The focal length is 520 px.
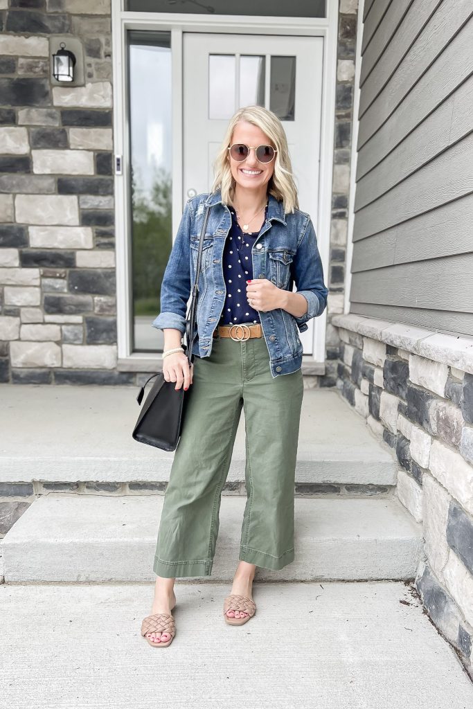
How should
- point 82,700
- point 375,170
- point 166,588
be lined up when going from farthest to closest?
point 375,170 > point 166,588 > point 82,700

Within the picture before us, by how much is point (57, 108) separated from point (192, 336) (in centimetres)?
238

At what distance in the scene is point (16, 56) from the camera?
3.15m

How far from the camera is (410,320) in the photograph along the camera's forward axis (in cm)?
217

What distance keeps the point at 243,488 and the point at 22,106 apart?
8.74ft

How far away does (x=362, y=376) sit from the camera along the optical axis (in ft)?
9.20

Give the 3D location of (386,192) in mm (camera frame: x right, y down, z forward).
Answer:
(733, -796, 2543)

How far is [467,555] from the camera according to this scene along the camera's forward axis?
1.53m

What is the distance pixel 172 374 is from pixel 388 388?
4.06 feet

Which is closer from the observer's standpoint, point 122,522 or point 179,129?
point 122,522

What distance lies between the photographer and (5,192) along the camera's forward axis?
327 centimetres

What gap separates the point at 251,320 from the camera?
1.56 m

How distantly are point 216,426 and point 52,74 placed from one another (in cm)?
265

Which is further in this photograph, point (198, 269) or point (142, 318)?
point (142, 318)

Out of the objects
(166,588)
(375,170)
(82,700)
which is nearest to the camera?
(82,700)

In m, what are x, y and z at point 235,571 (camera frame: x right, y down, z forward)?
(0.00, 0.78, 1.87)

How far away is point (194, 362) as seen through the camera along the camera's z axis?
161cm

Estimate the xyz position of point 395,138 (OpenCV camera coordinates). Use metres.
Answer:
(0.73, -0.99, 2.39)

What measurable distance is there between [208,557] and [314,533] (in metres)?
0.48

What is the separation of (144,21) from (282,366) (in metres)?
2.65

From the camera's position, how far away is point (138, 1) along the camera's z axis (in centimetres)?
315

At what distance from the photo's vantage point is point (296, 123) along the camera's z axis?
3289 mm

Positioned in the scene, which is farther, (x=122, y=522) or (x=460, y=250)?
(x=122, y=522)
